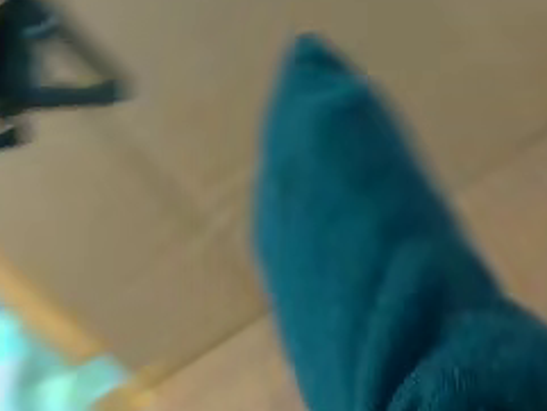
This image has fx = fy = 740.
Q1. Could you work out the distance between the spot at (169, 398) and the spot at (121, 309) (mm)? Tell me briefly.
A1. From the spot at (169, 398) to the spot at (121, 309) it is 123mm.

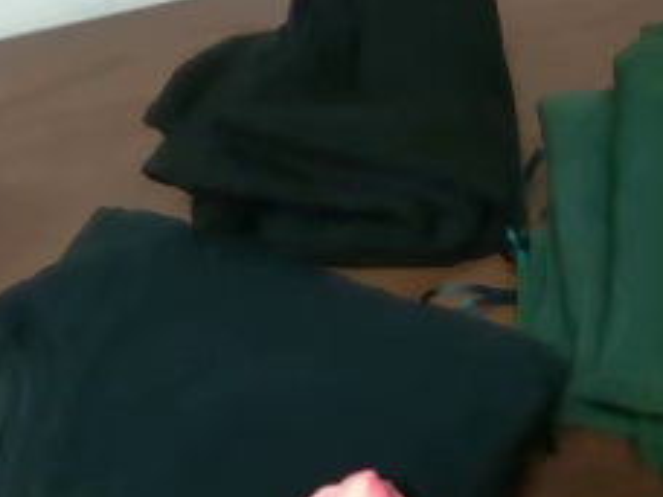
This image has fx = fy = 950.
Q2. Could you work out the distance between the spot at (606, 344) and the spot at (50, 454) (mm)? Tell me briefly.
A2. From the spot at (606, 344) to the spot at (50, 454) it is 170mm.

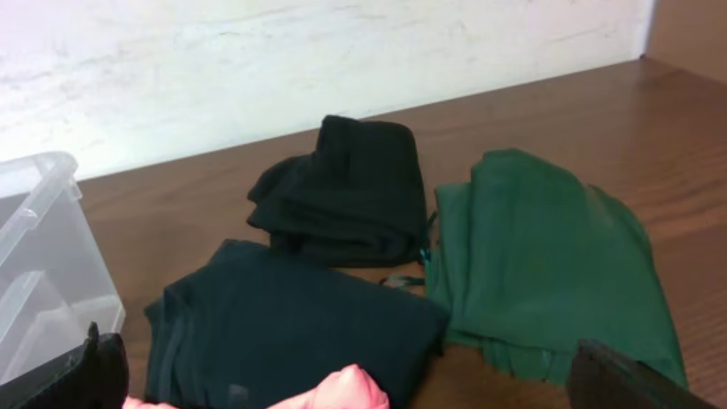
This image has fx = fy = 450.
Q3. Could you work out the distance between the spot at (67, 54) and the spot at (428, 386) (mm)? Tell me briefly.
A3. From the spot at (67, 54) to the spot at (428, 386) it is 547mm.

